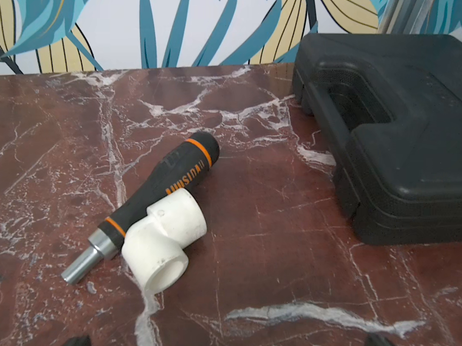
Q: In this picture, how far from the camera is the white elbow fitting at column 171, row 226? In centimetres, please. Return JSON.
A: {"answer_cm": 19.5}
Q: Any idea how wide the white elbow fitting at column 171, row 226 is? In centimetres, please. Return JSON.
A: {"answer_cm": 4.1}
